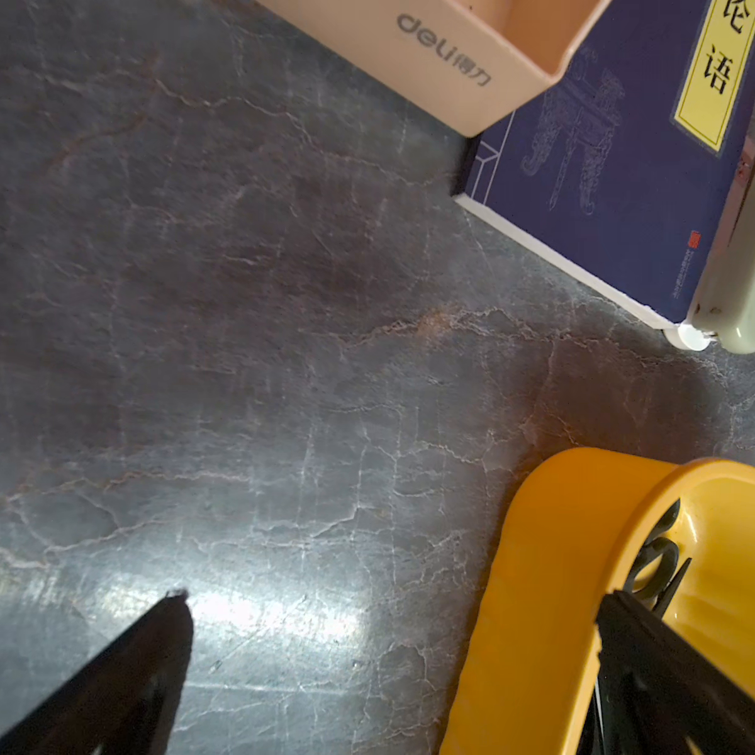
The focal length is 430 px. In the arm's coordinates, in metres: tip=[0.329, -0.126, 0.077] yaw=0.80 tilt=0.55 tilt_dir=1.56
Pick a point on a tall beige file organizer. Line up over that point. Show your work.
Tall beige file organizer: at (464, 56)
Where the gripper would land: (319, 503)
Error right in the image ≈ 0.034 m
Error up in the image ≈ 0.132 m
Image right, in the arm's axes = (cos(yaw), sin(yaw)) = (cos(0.80), sin(0.80)) = (0.697, 0.717)
Image up, in the arm's axes = (-sin(yaw), cos(yaw)) = (-0.717, 0.697)
Move = error right × image right + error up × image up = 0.034 × (0.697, 0.717) + 0.132 × (-0.717, 0.697) = (-0.071, 0.116) m
Goal = tip + move = (0.329, -0.126) + (-0.071, 0.116) = (0.258, -0.010) m
Length of the move = √((-0.071)² + 0.116²) = 0.136 m
Lined up already (within 0.02 m)? 0.136 ≥ 0.02, so no
